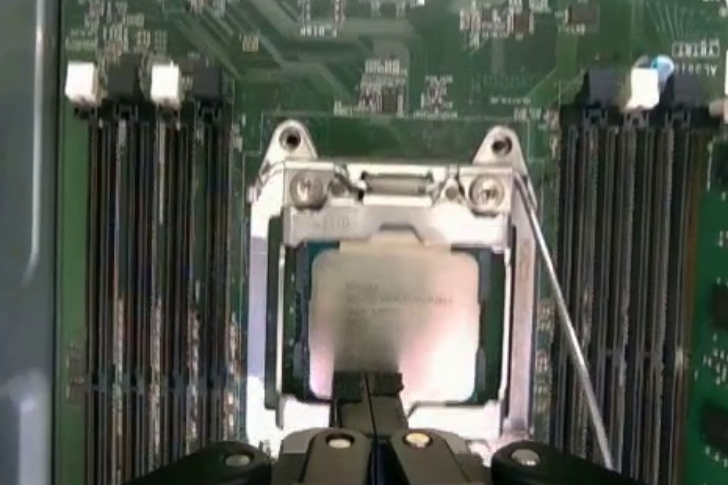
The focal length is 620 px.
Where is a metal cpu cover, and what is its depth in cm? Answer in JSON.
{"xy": [384, 268], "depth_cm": 15.8}
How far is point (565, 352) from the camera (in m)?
0.16
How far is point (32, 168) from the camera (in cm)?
15.8
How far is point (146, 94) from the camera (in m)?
0.15
